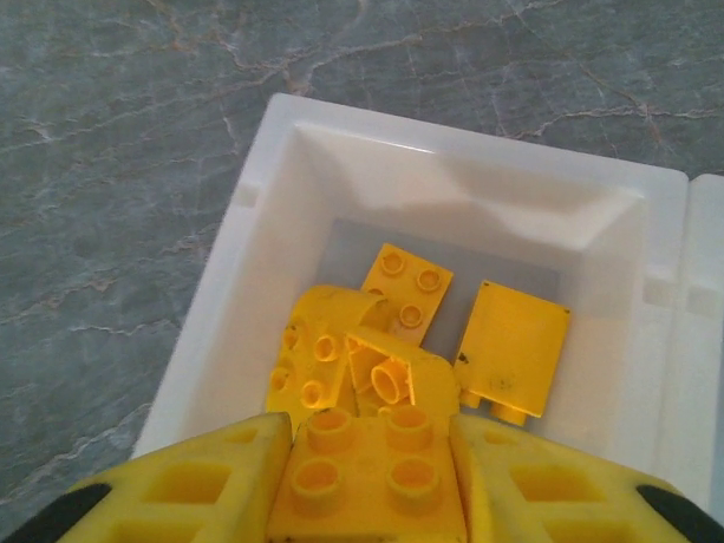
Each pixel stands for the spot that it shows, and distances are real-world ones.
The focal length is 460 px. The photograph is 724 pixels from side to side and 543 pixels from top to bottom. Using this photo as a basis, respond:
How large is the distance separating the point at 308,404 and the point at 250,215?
0.068 meters

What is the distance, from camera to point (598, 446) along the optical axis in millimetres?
112

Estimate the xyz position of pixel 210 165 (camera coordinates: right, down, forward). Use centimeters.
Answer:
(-7.5, -5.2, 22.8)

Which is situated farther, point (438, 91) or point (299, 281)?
point (438, 91)

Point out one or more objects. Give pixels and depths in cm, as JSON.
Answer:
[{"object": "yellow brick", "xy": [364, 481], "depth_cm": 7.9}]

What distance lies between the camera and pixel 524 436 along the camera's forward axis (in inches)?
3.13

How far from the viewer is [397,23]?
9.37 inches

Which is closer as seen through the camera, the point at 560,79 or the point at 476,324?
the point at 476,324

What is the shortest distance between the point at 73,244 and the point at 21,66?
0.119 m

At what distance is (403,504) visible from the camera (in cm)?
7.4

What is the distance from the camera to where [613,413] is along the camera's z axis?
109 mm

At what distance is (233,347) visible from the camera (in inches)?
5.33

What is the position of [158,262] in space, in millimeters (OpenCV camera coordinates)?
(-95, -4, 217)

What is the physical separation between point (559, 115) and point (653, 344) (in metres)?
0.140

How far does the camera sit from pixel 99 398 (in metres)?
0.204

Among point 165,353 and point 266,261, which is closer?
point 266,261

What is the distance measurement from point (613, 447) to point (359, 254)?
0.123m

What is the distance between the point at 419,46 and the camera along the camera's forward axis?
0.232 m
